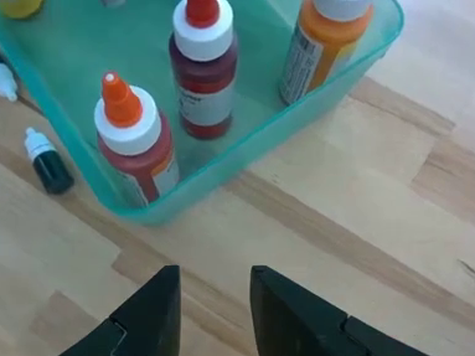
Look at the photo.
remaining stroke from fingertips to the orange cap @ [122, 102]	68 mm
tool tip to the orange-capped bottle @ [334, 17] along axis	118 mm
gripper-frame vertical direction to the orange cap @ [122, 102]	up
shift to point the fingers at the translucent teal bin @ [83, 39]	85 mm to the left, 76 mm up
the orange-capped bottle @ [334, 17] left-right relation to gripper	right
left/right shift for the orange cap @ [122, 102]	35 mm to the left
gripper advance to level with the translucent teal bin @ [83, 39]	226 mm
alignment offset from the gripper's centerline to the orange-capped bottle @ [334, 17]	60 mm to the right, 78 mm up
